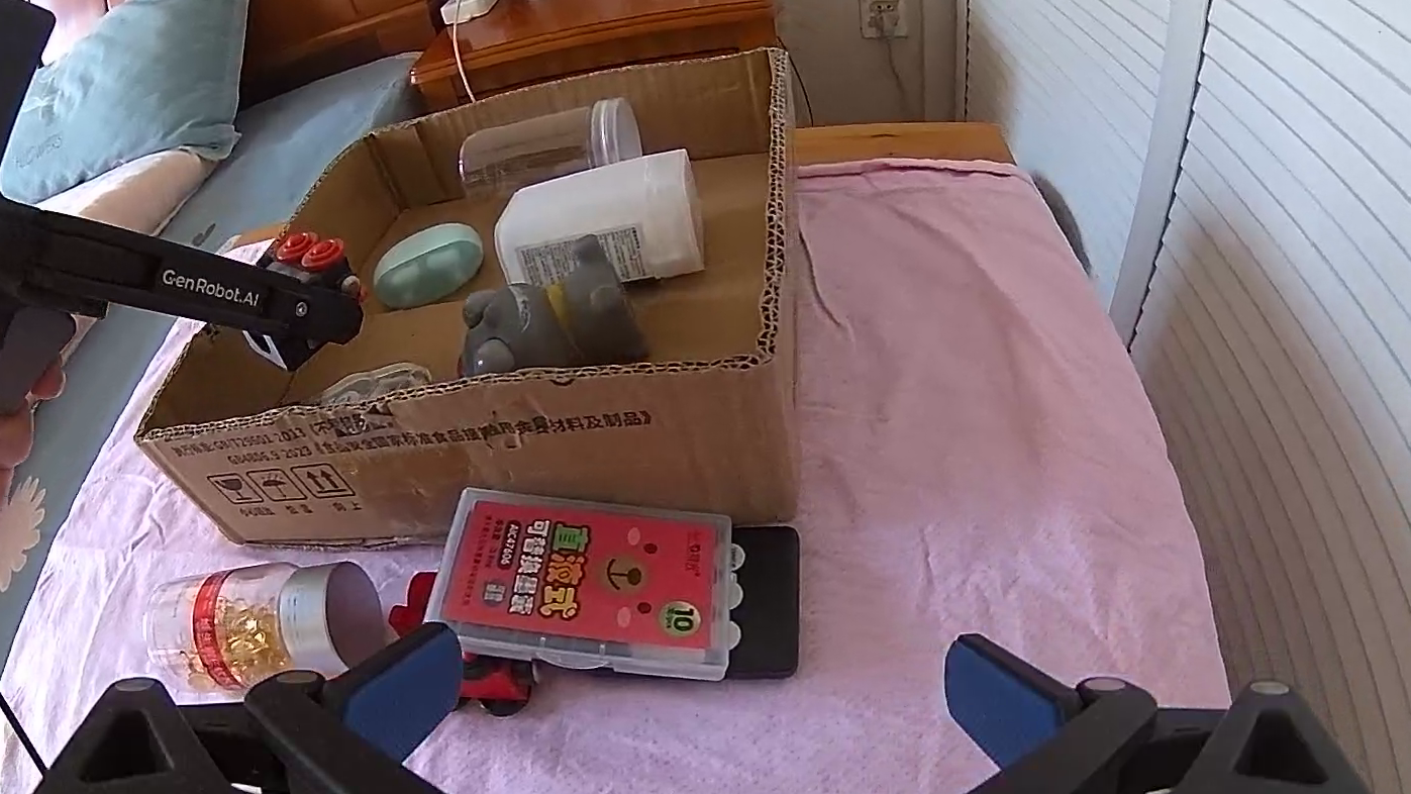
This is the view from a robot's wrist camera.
the wooden nightstand at pixel (638, 16) distance to camera: 32 in
length (the red label at pixel (542, 568)): 3 in
line length the wooden nightstand at pixel (638, 16) to the red label at pixel (542, 568): 32 in
